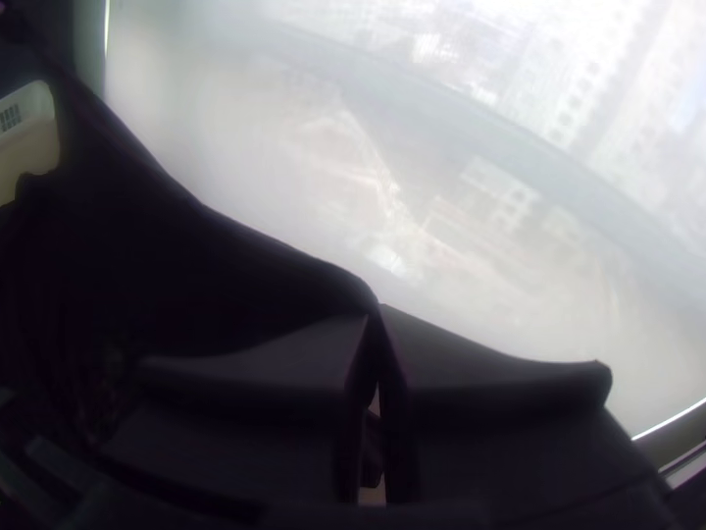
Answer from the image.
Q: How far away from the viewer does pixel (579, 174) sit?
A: I'd estimate 37.3 cm.
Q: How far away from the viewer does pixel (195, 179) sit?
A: I'd estimate 78.6 cm.
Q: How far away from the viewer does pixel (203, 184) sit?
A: I'd estimate 77.6 cm.
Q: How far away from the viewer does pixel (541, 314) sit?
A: I'd estimate 51.6 cm.
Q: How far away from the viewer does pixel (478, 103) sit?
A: I'd estimate 39.9 cm.
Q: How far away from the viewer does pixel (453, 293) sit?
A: I'd estimate 58.9 cm.
